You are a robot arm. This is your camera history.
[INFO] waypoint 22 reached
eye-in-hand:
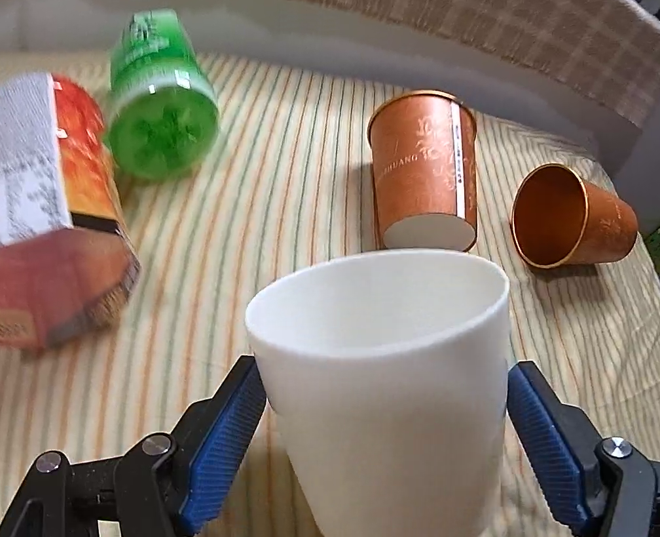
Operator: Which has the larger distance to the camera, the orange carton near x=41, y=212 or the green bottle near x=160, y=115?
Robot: The green bottle.
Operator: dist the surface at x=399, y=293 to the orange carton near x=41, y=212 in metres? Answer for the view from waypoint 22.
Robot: Just about 0.12 m.
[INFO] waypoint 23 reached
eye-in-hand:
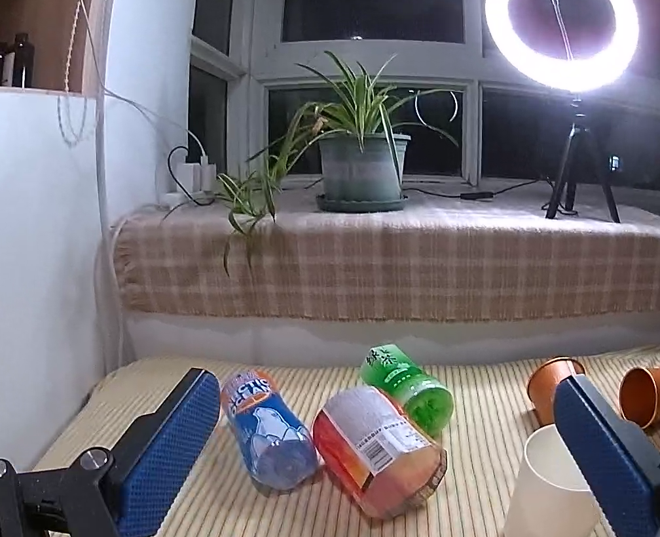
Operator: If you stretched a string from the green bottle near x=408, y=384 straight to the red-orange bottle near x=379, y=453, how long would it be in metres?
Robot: 0.12 m or so.
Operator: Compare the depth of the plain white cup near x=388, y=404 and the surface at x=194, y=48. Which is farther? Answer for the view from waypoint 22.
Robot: I'd go with the surface at x=194, y=48.
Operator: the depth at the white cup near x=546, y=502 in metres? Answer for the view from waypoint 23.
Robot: It's roughly 0.19 m from the lens.
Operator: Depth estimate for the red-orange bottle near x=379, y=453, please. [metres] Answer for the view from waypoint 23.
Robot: Roughly 0.27 m.
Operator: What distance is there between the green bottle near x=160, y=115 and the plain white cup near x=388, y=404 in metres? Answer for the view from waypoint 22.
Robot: About 0.18 m, straight-line.
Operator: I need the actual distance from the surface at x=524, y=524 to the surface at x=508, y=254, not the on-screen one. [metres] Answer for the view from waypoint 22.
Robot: Somewhere around 0.18 m.
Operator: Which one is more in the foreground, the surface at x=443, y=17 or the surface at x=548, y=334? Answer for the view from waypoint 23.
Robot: It looks like the surface at x=548, y=334 is nearer.
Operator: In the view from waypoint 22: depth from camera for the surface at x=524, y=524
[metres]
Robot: The surface at x=524, y=524 sits about 0.15 m away.
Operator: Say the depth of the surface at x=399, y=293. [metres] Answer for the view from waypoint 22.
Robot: About 0.13 m from the camera.
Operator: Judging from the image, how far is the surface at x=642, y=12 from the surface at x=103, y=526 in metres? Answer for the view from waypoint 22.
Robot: Around 0.56 m.
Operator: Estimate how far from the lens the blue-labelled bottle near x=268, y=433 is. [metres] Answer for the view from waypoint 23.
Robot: Approximately 0.31 m.
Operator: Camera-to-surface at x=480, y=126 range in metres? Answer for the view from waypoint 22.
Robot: 0.34 m, roughly.
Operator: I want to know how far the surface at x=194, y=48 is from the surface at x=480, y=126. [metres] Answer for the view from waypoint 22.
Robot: That's roughly 0.27 m.
